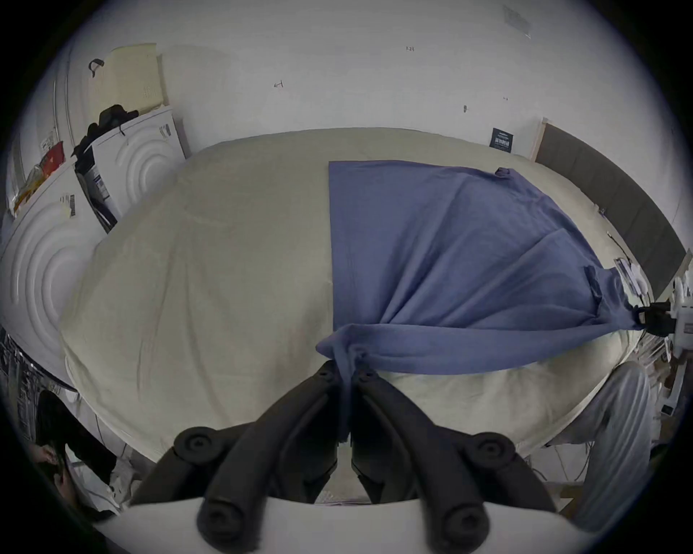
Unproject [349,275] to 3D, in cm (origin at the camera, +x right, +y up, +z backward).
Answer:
(0.3, 0.3, -20.9)

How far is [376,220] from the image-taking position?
0.27 m

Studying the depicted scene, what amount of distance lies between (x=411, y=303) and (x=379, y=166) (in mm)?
328

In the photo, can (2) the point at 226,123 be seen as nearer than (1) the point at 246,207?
No

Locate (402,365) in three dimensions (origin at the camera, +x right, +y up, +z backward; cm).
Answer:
(4.1, -6.5, -13.8)

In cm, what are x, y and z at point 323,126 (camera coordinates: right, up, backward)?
(-12.2, 77.9, -85.8)

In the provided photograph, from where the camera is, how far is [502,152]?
77.1 centimetres

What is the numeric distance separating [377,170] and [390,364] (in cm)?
36.3

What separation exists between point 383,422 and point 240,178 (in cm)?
50.9

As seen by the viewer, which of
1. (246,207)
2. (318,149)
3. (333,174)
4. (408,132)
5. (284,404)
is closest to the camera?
(284,404)

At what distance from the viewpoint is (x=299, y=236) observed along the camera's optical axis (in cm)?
25.2

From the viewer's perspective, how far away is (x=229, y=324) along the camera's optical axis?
0.17 meters

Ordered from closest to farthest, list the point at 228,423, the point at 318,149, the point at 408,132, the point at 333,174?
the point at 228,423, the point at 333,174, the point at 318,149, the point at 408,132

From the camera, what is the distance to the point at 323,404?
7.1cm

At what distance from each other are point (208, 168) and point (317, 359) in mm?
686

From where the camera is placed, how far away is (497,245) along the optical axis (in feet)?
0.73

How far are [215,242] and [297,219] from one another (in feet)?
0.41

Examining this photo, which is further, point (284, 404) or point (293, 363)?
point (293, 363)

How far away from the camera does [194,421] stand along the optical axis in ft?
0.39

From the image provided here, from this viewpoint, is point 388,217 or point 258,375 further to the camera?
point 388,217

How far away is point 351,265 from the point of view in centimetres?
21.7

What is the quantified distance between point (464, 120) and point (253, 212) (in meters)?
1.21

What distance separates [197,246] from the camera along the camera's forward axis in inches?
9.83
